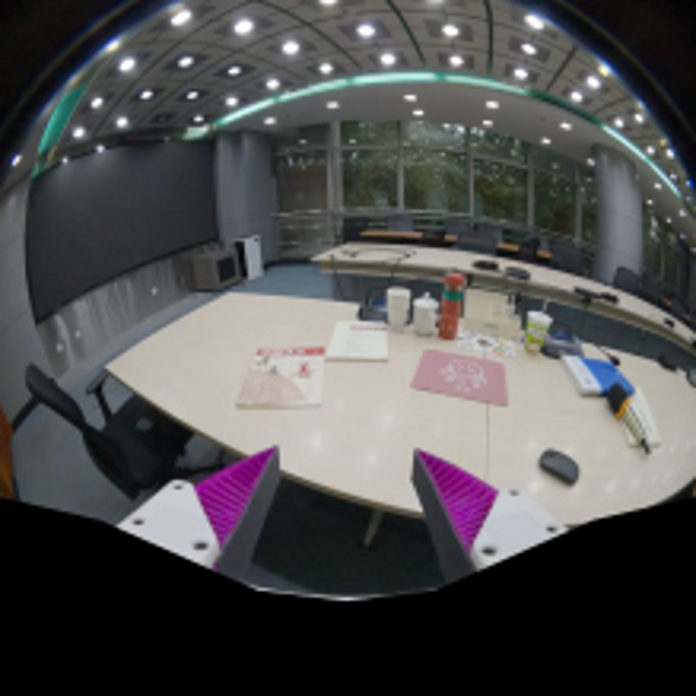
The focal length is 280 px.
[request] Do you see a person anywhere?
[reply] No
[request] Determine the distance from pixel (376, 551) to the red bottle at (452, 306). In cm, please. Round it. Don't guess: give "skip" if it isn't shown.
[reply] 100
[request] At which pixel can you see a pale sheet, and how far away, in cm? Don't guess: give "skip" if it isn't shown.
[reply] (360, 341), 90 centimeters
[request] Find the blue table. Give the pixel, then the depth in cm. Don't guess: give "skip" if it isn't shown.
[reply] skip
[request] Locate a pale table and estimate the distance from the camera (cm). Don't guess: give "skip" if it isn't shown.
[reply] (357, 424), 59 centimeters
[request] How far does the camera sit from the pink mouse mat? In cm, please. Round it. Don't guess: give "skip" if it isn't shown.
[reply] 72
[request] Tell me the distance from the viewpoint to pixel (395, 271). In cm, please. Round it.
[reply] 203
